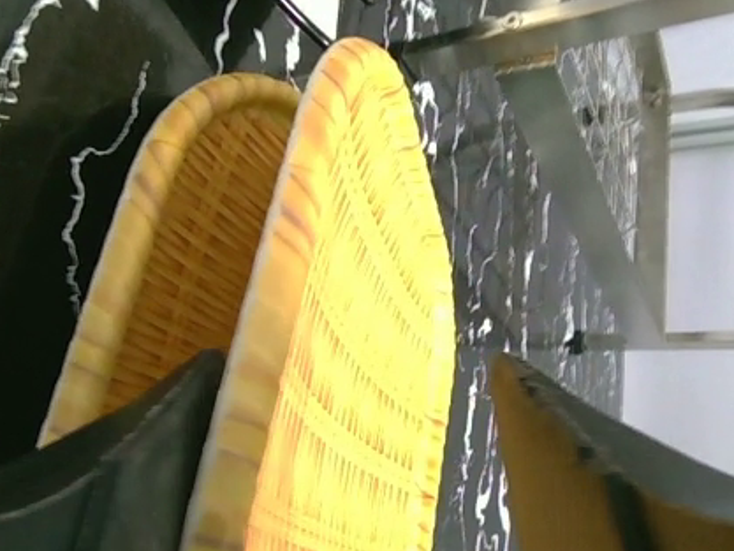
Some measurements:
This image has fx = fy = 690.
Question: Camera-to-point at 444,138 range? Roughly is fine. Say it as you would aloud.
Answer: three hundred ninety-four millimetres

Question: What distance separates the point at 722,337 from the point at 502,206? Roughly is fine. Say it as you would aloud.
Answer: two hundred fifty-three millimetres

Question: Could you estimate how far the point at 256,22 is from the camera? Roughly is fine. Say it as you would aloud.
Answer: two hundred fifty-two millimetres

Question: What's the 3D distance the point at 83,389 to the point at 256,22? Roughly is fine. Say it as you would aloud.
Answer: one hundred fifty-five millimetres

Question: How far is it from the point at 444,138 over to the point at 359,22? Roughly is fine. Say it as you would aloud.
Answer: ninety-eight millimetres

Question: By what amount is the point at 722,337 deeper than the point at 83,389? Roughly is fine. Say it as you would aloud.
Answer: four hundred twenty-two millimetres

